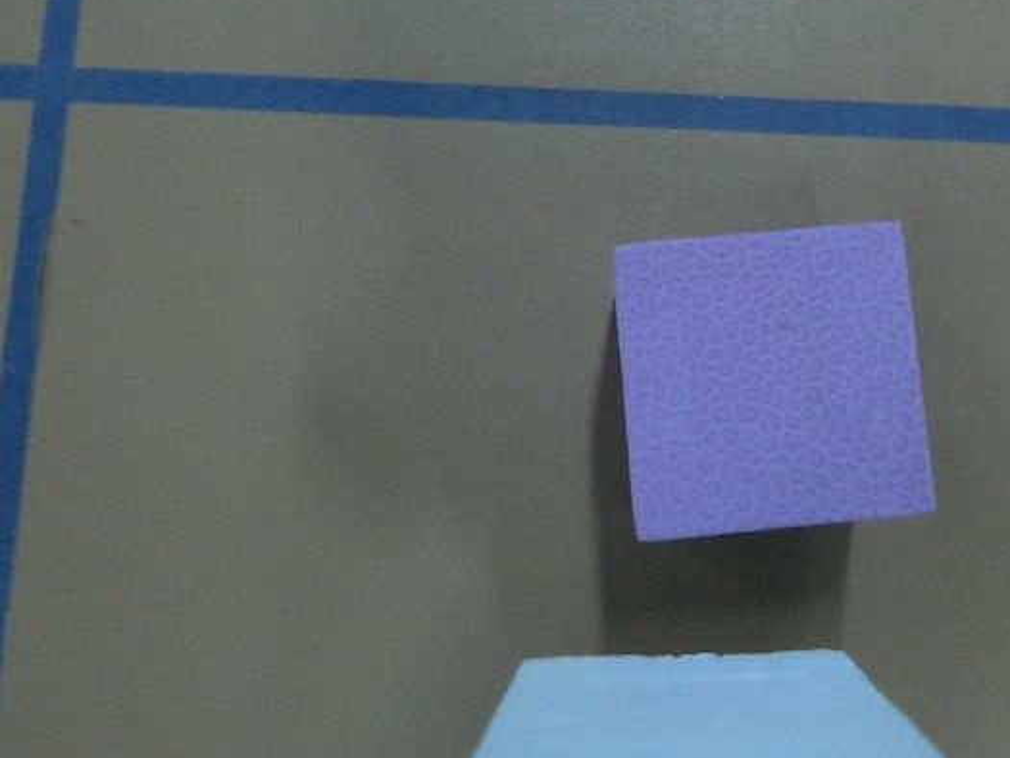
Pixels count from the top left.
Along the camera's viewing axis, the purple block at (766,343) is 183 millimeters out.
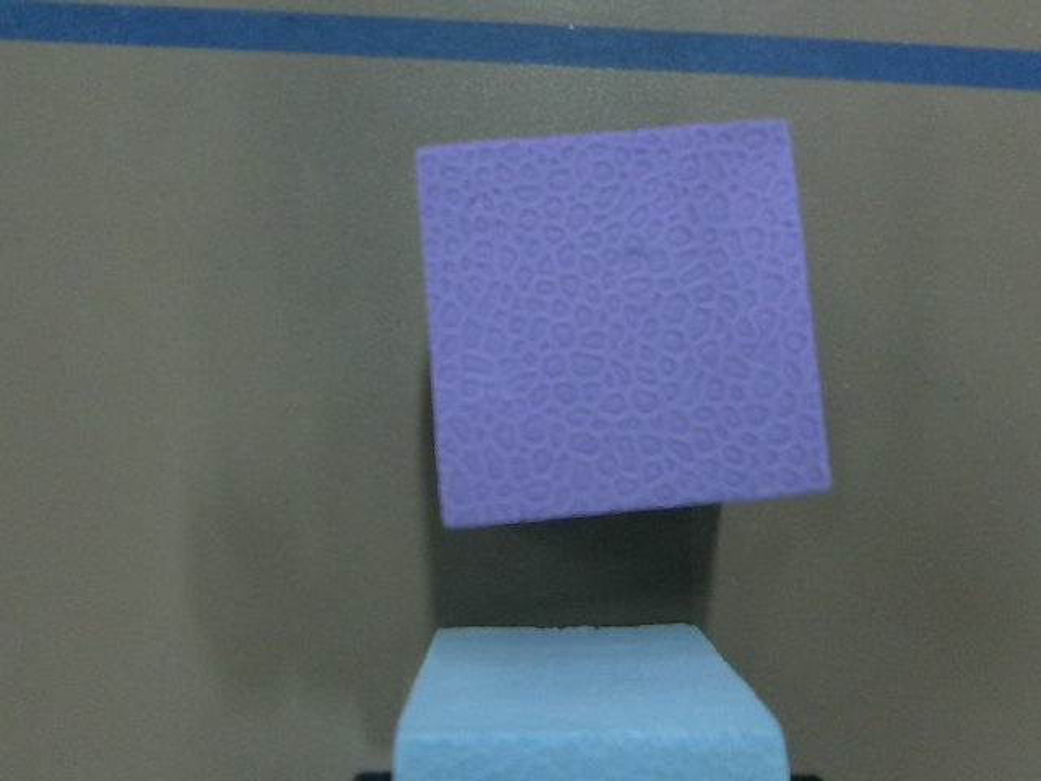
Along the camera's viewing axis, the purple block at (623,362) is 117 millimeters out.
